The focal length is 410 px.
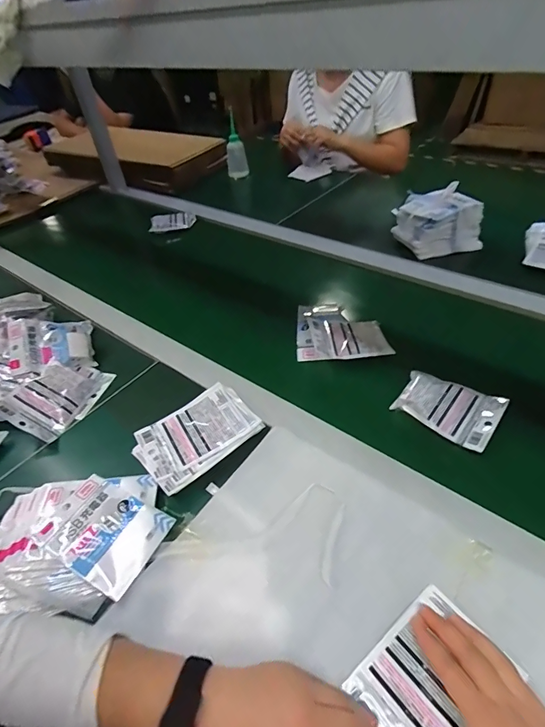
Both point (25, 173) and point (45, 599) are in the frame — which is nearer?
point (45, 599)

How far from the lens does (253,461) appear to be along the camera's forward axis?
1.698ft

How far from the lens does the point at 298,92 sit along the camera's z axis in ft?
4.117

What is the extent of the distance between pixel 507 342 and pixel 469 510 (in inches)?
16.74

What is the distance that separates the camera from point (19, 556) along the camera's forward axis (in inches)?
17.69

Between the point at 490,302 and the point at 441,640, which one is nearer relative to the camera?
the point at 441,640

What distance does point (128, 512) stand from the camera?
1.598ft

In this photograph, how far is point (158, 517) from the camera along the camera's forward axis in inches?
18.66

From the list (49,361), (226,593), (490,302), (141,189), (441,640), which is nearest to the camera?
(441,640)

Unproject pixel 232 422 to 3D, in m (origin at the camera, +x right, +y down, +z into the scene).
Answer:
(-0.055, 0.080, 0.554)

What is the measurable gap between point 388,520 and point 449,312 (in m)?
0.461

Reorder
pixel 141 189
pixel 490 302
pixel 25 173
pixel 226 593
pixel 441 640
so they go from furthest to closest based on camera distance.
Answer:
pixel 25 173 > pixel 141 189 > pixel 490 302 > pixel 226 593 > pixel 441 640

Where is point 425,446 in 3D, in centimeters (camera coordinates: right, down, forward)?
(21.7, 11.7, 57.4)

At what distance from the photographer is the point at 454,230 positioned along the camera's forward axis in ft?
2.718

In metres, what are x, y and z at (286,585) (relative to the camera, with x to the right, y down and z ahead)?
(0.014, 0.228, 0.415)

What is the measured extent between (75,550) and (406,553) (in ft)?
1.199

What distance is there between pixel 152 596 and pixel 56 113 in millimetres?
2237

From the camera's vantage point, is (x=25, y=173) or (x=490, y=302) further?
(x=25, y=173)

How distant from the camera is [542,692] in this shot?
0.349 m

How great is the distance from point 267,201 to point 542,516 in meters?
1.136

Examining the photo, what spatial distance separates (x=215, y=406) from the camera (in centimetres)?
57.2

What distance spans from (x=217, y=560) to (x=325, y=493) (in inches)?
5.62

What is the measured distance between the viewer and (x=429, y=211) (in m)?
0.822
